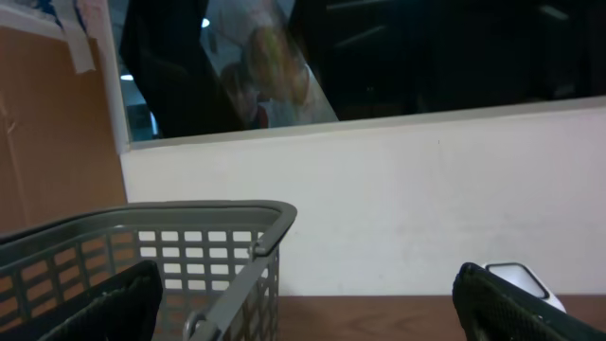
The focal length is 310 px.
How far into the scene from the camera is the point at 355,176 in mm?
646

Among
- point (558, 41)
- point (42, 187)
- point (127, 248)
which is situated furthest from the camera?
point (558, 41)

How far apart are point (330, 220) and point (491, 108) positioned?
394 millimetres

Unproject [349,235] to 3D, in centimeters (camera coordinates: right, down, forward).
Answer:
(9.6, 13.8, 66.2)

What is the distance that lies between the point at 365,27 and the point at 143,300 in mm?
677

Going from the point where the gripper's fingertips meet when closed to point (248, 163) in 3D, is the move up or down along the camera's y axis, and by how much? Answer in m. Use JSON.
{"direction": "up", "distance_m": 0.051}

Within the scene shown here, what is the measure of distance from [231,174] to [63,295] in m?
0.370

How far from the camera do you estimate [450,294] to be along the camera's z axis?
2.091 feet

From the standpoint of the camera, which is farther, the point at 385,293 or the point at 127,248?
the point at 385,293

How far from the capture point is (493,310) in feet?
0.245

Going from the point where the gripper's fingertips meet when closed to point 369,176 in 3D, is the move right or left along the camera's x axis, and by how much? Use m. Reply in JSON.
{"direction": "right", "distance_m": 0.135}

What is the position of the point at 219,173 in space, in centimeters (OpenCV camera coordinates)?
(-19.4, 0.6, 69.6)

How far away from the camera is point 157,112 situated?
0.748 m

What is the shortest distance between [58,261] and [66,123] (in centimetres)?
33.3

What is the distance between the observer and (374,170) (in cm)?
63.7

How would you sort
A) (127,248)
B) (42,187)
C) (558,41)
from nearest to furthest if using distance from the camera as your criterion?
(127,248) → (42,187) → (558,41)

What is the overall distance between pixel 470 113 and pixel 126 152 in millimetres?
765

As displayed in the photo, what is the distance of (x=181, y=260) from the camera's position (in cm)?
41.8

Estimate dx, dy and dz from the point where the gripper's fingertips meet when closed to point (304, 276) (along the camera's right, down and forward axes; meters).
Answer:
(0.000, 0.202, 0.595)

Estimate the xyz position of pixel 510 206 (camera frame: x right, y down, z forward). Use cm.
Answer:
(40.5, 6.8, 60.0)

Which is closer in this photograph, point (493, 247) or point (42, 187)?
point (42, 187)

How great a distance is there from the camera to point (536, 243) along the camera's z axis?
0.601m

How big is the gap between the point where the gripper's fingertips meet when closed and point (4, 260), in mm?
400

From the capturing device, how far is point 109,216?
0.421m

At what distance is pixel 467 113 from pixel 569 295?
41.1cm

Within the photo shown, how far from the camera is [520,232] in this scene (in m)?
0.603
